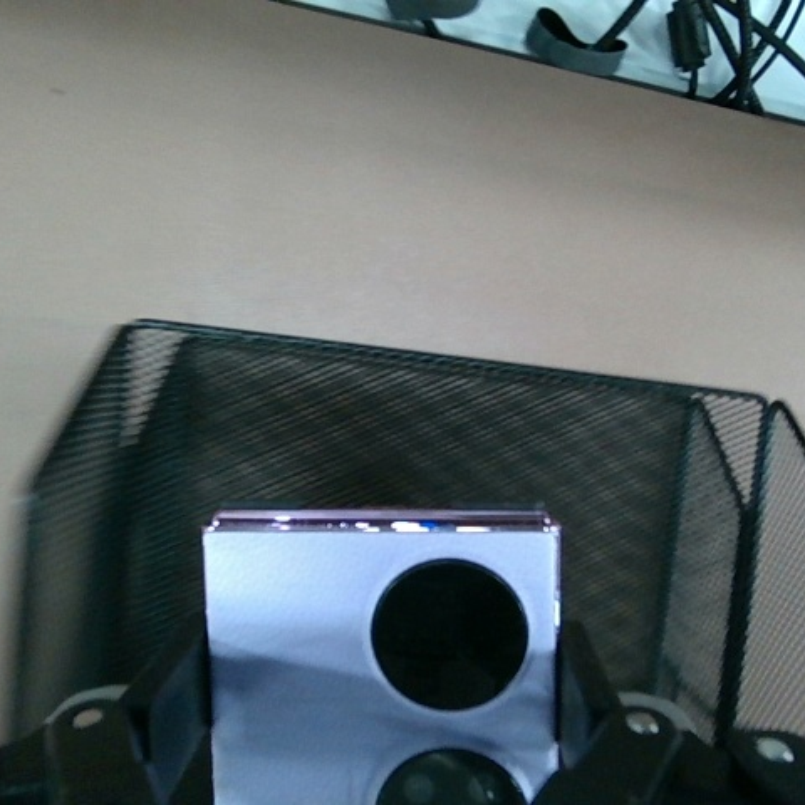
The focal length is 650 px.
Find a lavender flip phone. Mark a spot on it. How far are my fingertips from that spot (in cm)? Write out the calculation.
Where the fingertips would meet: pixel (390, 641), depth ~ 16.4 cm
Lavender flip phone: pixel (383, 659), depth ~ 13.6 cm
Ahead = object depth - fingertip depth = 13.6 - 16.4 = -2.8 cm
Right of the fingertips ~ 0.0 cm
Down from the fingertips ~ -0.6 cm
Straight-line distance = sqrt(ahead**2 + right**2 + down**2) = sqrt((-2.8)**2 + 0.0**2 + (-0.6)**2) = 2.9 cm
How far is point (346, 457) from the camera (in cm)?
30.2
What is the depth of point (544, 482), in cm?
31.5
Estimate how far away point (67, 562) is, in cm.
18.7
